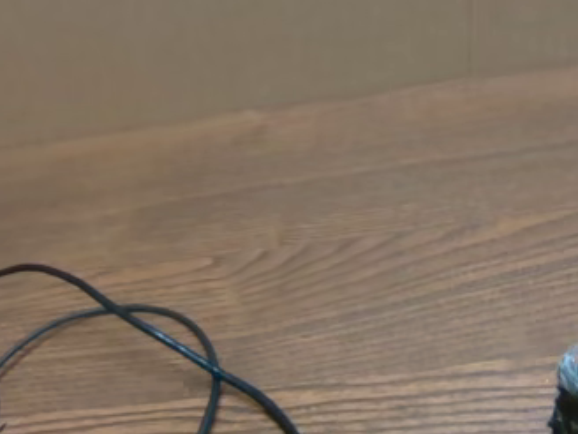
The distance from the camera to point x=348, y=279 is 15in.
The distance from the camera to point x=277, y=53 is 23in.
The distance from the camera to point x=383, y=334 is 13in.
